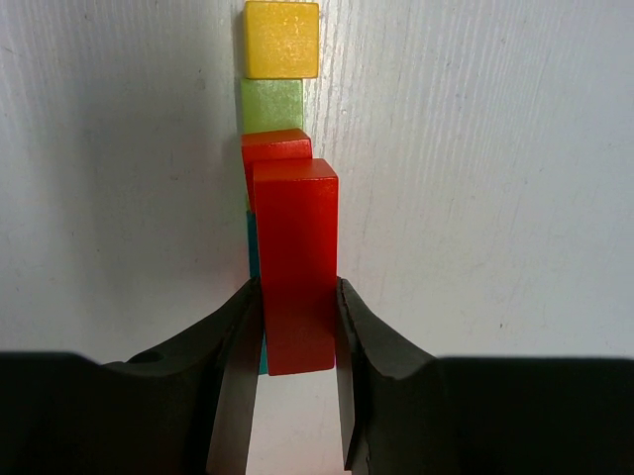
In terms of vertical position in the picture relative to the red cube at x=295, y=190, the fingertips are further down.
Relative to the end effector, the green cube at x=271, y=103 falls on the left.
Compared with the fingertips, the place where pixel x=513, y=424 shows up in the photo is lower.
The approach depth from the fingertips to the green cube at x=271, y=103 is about 5.7cm.
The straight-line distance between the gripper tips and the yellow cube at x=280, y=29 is 9.2cm.
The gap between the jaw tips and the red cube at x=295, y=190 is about 4.6cm.
